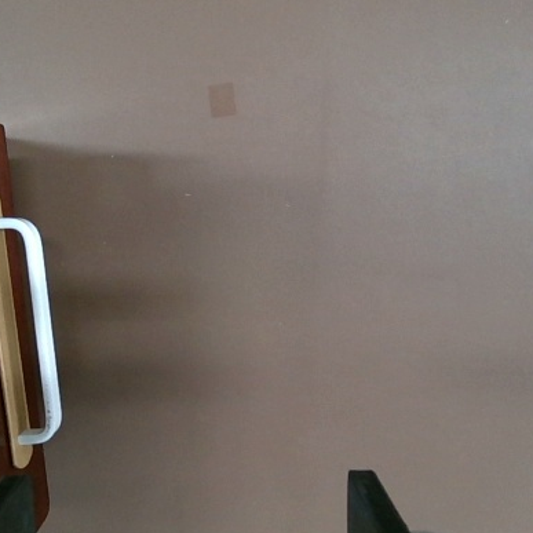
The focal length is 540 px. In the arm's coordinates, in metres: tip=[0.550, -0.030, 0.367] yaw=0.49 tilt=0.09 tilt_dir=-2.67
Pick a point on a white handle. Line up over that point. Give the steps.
White handle: pixel (36, 435)
Going straight down, the gripper lands at: (244, 275)
Error right in the picture: about -0.151 m
Error up in the picture: about -0.100 m
Picture right, in the arm's axes = (cos(yaw), sin(yaw)) = (cos(0.49), sin(0.49)) = (0.882, 0.471)
Picture up, in the arm's axes = (-sin(yaw), cos(yaw)) = (-0.471, 0.882)
Move = error right * picture right + error up * picture up = -0.151 * (0.882, 0.471) + (-0.100) * (-0.471, 0.882) = (-0.086, -0.159) m
Goal = tip + move = (0.550, -0.030) + (-0.086, -0.159) = (0.464, -0.189) m
Length of the move = sqrt((-0.086)^2 + (-0.159)^2) = 0.181 m
Lined up to begin with (within 0.02 m)? 0.181 >= 0.02, so no
